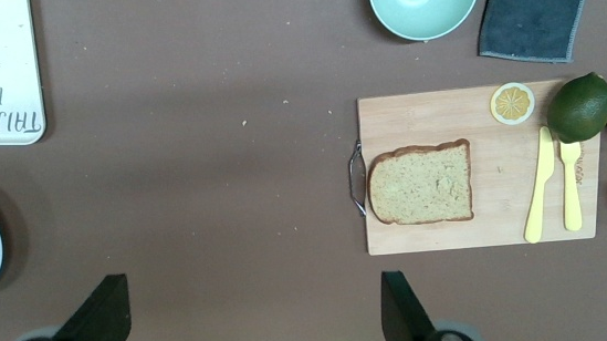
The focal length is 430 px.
In camera-relative terms, what left/right, up/down and forward/back movement carries the cutting board near <428, 119> to the position of the lemon slice near <514, 100>? Give it in cm. Answer: Right by 11.4 cm, up by 2.5 cm and back by 1.2 cm.
is the lemon slice more than 3 cm across Answer: Yes.
